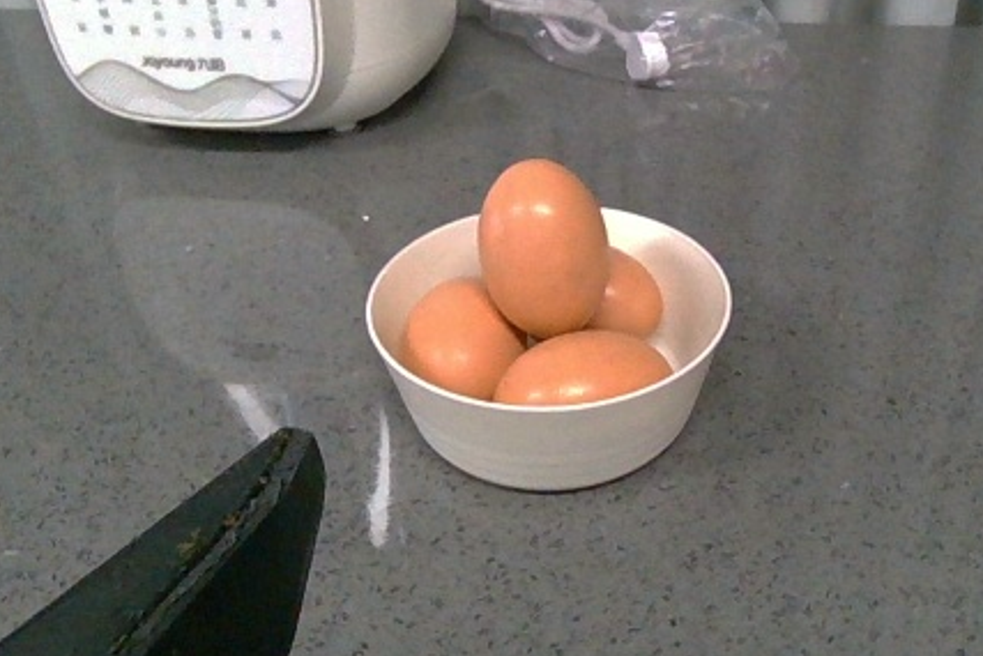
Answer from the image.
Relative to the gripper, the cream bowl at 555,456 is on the left.
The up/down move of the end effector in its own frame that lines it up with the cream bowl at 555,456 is 119 millimeters down.
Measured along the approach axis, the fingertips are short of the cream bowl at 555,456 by 128 millimeters.
